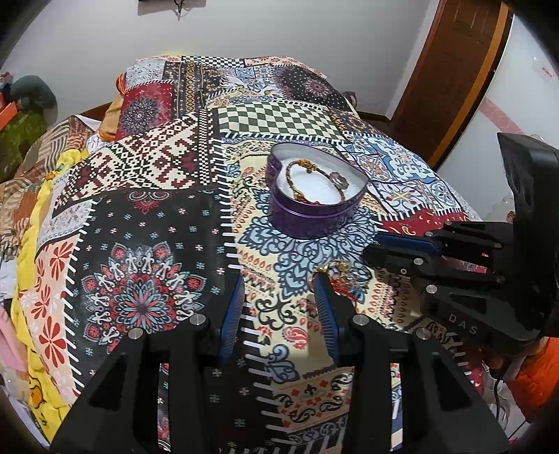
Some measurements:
(1) Say the depth of point column 444, row 270. Give it in cm. Reply in plain English.
Solution: Roughly 10.2 centimetres.
(2) What's the camera depth reading for point column 132, row 175? Give it in cm. Reply in plain English.
Solution: It's roughly 20.0 centimetres from the lens.
(3) Let me know the depth of point column 260, row 389. Give it in cm. Reply in plain English.
Solution: Maybe 10.0 centimetres.
(4) Could you estimate how far point column 251, row 296 is from the camera? Give it in cm. Reply in plain English.
Solution: It's about 14.1 centimetres away.
(5) Using depth, how far is point column 260, row 389 from point column 251, row 296? Give it in cm. Reply in plain English.
Solution: Straight line: 6.5 centimetres.
(6) Depth to point column 408, row 158, please. Give it in cm. Reply in plain English.
Solution: Maybe 33.9 centimetres.
(7) Find the depth of point column 403, row 131. Give it in cm. Reply in plain English.
Solution: 173.4 centimetres.
(8) Give me the direct distance from point column 403, row 131 to point column 444, row 270. Give it in cm. Reply in plain English.
Solution: About 219.9 centimetres, straight-line.
